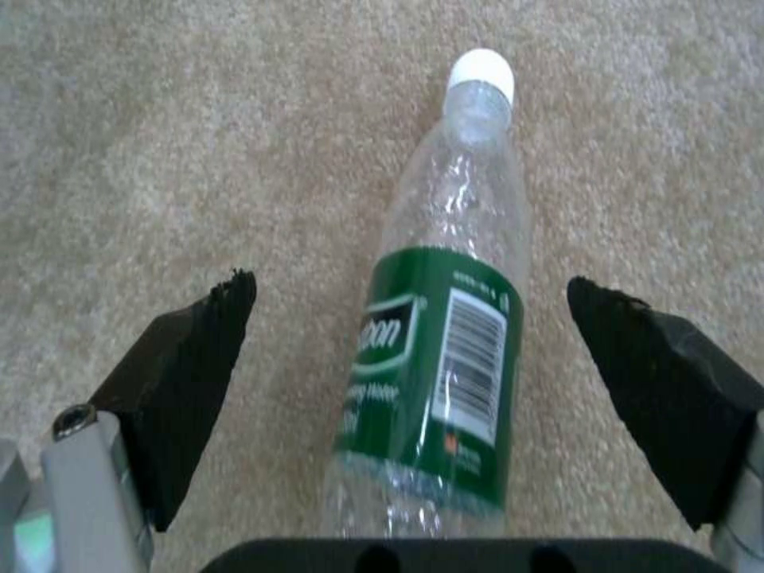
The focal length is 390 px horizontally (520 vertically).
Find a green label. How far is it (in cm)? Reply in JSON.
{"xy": [428, 400], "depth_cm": 10.9}
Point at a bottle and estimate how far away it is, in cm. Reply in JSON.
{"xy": [420, 460], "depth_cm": 10.5}
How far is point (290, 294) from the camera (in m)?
0.185
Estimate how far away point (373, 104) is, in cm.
21.4
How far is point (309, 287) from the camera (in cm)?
18.6
